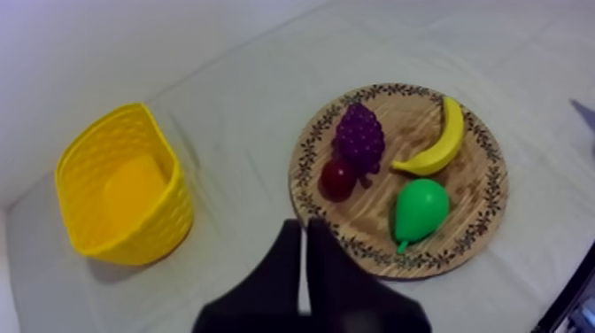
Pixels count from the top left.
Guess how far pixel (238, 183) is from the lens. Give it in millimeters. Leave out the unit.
530

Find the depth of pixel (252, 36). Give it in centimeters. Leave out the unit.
70.8

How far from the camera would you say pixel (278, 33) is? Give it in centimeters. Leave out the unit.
72.0

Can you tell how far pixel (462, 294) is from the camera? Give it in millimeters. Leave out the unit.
375

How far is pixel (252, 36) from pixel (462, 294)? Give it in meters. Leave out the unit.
0.636

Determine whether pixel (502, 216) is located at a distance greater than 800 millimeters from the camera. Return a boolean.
False

